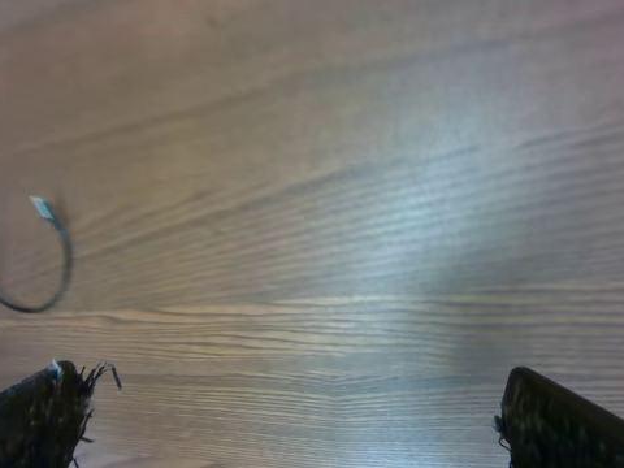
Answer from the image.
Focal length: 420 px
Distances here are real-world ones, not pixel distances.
The direct distance between pixel (189, 98) and pixel (399, 109) works out to 8.8 inches.
Between pixel (189, 98) and pixel (399, 109), the one more in the foreground is pixel (399, 109).
Of pixel (66, 52) and pixel (407, 397), the shallower in depth is pixel (407, 397).
Straight-line distance, pixel (199, 443) to pixel (66, 52): 19.1 inches.
In the comparison between pixel (199, 443) and pixel (590, 95), the closer to the camera is pixel (590, 95).
From where the picture was taken, pixel (364, 38) is about 15.2 inches away.
The direct distance between pixel (407, 397) and pixel (590, 95) works out to 11.3 inches.
